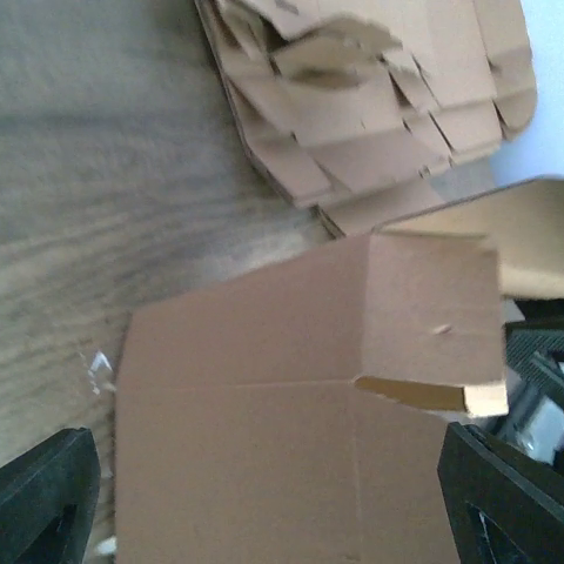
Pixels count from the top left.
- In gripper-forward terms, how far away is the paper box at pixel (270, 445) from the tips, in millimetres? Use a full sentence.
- Measured along the approach axis, the fingertips are short of the paper box at pixel (270, 445) by 50 mm.
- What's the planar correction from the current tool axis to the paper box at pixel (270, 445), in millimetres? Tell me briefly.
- Shift 1 mm to the right and 46 mm down.
